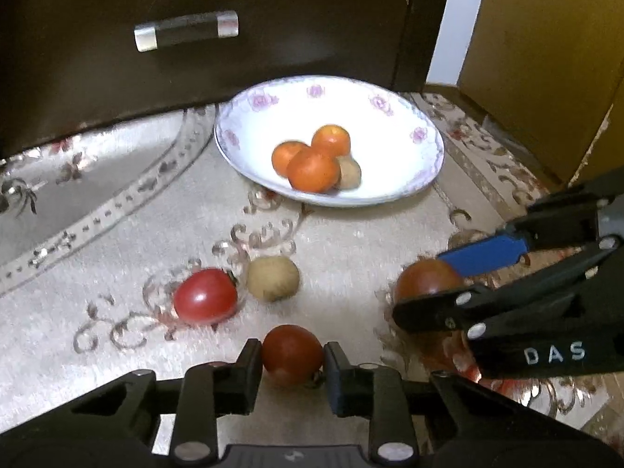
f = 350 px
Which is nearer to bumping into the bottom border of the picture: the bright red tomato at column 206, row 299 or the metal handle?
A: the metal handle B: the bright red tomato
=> B
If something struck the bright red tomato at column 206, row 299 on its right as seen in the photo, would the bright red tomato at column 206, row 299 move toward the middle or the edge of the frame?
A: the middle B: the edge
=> B
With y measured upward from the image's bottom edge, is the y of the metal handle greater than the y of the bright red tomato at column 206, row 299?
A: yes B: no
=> A
